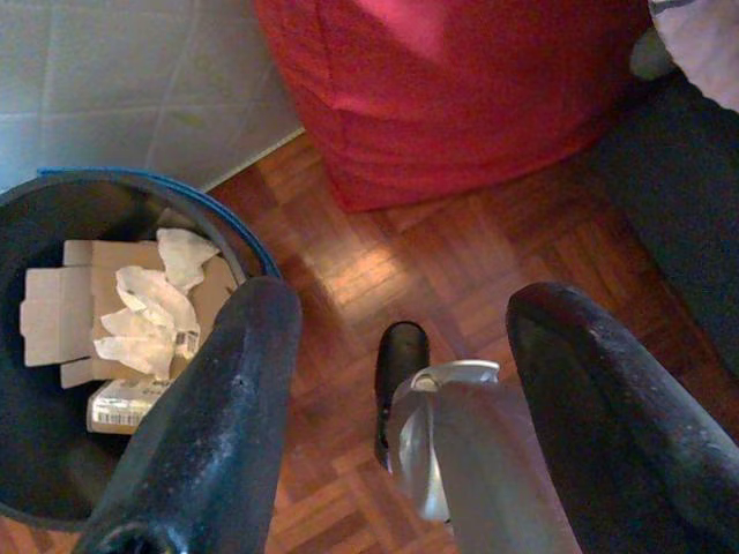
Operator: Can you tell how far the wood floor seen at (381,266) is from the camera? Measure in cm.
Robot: 63.8 centimeters, roughly.
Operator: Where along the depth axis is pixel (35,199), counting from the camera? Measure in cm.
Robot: About 38.9 centimeters.
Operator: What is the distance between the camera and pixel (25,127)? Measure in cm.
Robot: It's 38.6 centimeters away.
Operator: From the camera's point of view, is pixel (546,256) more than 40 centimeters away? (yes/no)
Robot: yes
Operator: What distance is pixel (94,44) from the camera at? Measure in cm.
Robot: Maybe 35.5 centimeters.
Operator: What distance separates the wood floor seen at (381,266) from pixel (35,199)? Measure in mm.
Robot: I'd say 391 millimeters.
